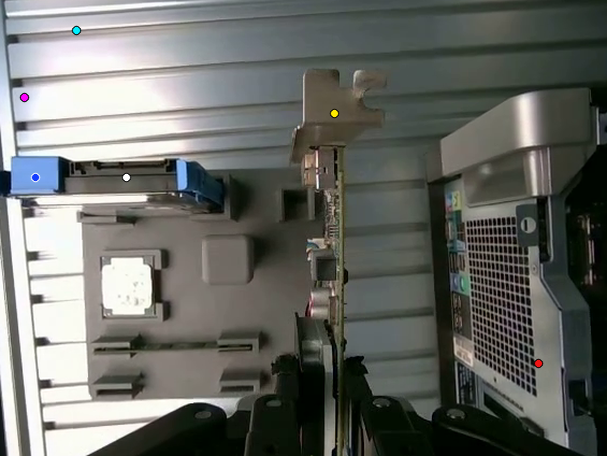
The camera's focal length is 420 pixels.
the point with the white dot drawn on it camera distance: 233 mm
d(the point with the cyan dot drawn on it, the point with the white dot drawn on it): 246 mm
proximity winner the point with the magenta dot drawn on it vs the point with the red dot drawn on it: The point with the red dot drawn on it
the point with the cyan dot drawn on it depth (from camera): 390 mm
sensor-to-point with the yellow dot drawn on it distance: 129 mm
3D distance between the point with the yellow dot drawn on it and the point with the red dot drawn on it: 210 mm
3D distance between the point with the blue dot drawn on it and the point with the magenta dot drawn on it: 217 mm
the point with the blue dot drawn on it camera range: 226 mm
